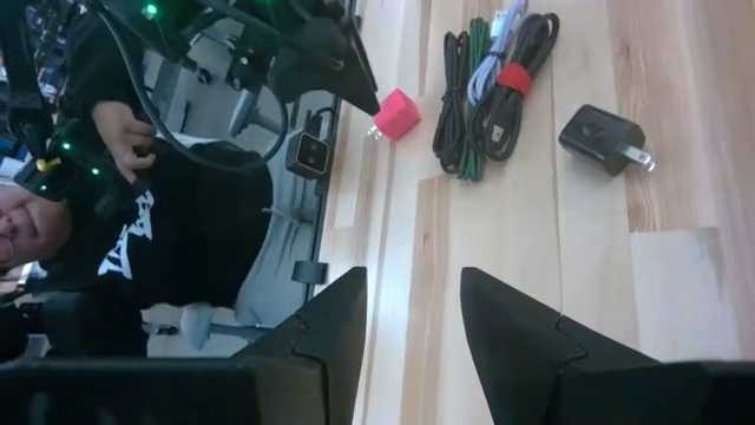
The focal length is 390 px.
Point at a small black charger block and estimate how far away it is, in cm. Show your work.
Pixel: (598, 135)
Edges: (600, 163), (625, 119)
Size in the image = sqrt((625 - 600)**2 + (163 - 119)**2) = 51 px
True size ~ 3.1 cm
Distance = focal length * true size / size in the image = 390 * 3.1 / 51 = 23.7 cm
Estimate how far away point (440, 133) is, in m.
0.357
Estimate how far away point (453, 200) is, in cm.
35.4
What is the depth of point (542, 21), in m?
0.318
